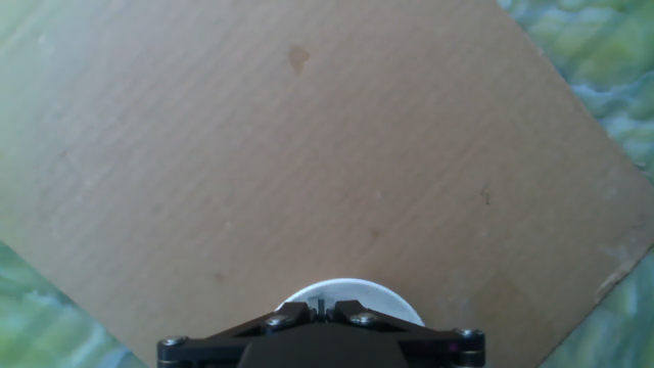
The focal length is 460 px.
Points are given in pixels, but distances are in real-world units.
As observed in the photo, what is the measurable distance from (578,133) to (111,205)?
0.275 meters

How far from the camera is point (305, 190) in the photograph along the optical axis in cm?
26.4

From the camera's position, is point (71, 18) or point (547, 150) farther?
point (547, 150)

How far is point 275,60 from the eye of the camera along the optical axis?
0.256 meters

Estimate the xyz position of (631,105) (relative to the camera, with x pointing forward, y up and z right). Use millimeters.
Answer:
(287, 46, 186)

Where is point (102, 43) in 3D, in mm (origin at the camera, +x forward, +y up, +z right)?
(247, 72, -121)

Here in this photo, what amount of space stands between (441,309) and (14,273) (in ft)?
0.803

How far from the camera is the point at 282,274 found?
0.878ft

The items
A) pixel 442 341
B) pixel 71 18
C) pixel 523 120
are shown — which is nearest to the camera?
pixel 442 341

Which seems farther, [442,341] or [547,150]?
[547,150]

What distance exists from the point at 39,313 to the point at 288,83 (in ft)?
0.625

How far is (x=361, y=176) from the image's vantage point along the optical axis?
0.874ft

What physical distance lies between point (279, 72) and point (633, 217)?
9.25 inches

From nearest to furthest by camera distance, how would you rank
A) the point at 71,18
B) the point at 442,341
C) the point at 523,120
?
the point at 442,341, the point at 71,18, the point at 523,120

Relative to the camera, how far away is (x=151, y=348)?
266mm

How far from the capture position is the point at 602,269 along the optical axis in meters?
0.289

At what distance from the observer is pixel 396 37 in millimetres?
262

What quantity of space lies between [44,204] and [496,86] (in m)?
0.262

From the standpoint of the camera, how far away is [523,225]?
0.280m

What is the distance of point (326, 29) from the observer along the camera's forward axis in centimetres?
25.7

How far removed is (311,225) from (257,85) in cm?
8.5

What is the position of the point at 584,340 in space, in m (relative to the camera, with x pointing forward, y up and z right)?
(0.296, -0.103, 0.162)

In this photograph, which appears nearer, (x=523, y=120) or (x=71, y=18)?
(x=71, y=18)
